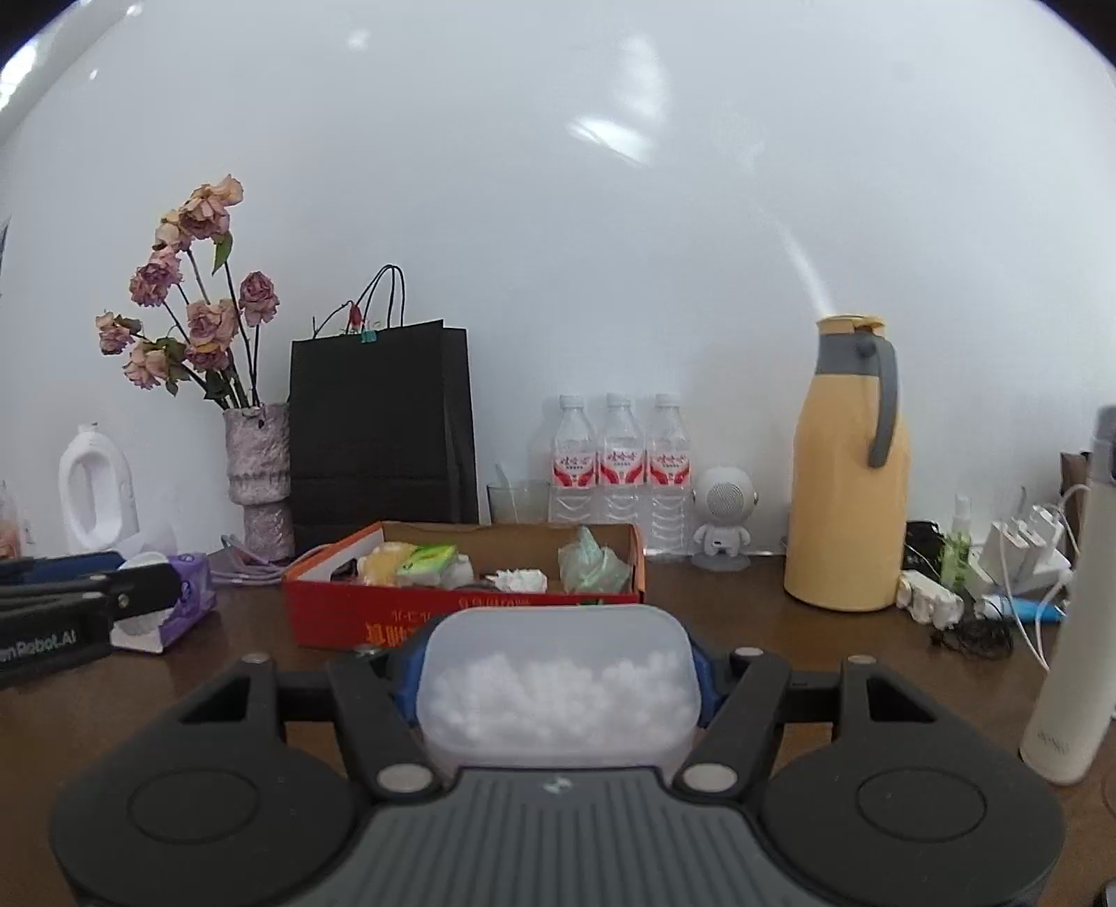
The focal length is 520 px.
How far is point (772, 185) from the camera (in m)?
0.602
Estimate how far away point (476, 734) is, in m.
0.082
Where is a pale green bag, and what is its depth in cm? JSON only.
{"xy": [593, 566], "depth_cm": 54.0}
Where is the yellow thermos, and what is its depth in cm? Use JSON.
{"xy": [848, 468], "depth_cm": 46.5}
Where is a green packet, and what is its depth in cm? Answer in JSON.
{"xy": [430, 559], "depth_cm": 52.1}
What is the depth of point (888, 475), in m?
0.448
